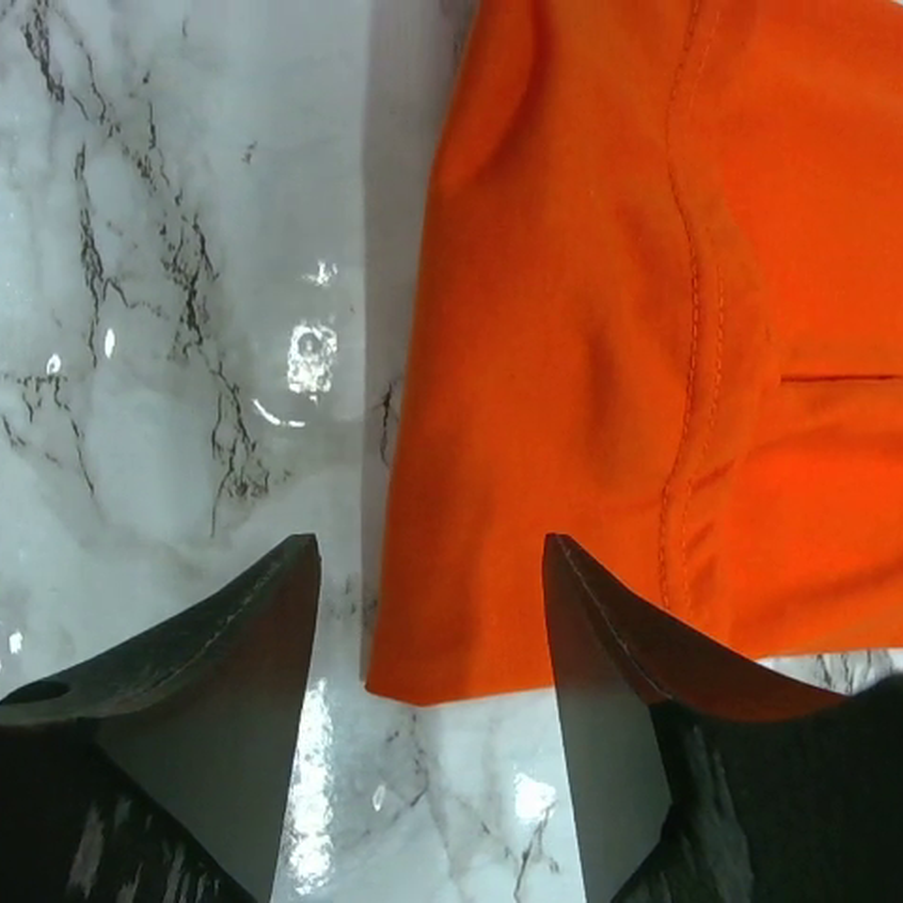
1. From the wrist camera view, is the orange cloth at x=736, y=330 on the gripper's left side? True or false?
false
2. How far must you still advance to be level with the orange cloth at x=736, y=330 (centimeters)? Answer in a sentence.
Along the tool axis, the orange cloth at x=736, y=330 sits beyond the tool tip by 6.3cm.
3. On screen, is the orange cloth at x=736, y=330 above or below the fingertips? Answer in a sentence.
In the image, the orange cloth at x=736, y=330 is above the fingertips.
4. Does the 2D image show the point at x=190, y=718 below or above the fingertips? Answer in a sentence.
In the 2D image, the point at x=190, y=718 is below the fingertips.
